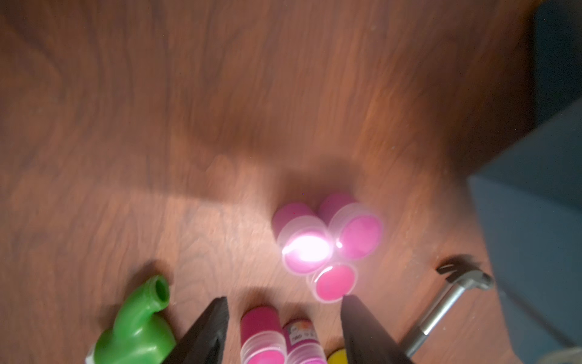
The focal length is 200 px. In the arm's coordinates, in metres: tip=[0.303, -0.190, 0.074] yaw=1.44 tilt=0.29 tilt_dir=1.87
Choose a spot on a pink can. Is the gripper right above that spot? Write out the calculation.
Pink can: pixel (354, 225)
Spot straight below the gripper: (265, 233)
Gap right in the image ≈ 0.049 m
Gap up in the image ≈ 0.017 m
Image right, in the arm's axes = (cos(yaw), sin(yaw)) = (cos(1.44), sin(1.44)) = (0.130, 0.991)
Image up, in the arm's axes = (-sin(yaw), cos(yaw)) = (-0.991, 0.130)
Move = gap right × image right + gap up × image up = 0.049 × (0.130, 0.991) + 0.017 × (-0.991, 0.130) = (-0.010, 0.051) m
Goal = tip + move = (0.303, -0.190) + (-0.010, 0.051) = (0.293, -0.139) m
Distance to move = √((-0.010)² + 0.051²) = 0.052 m
Lined up (within 0.02 m)? 0.052 ≥ 0.02, so no
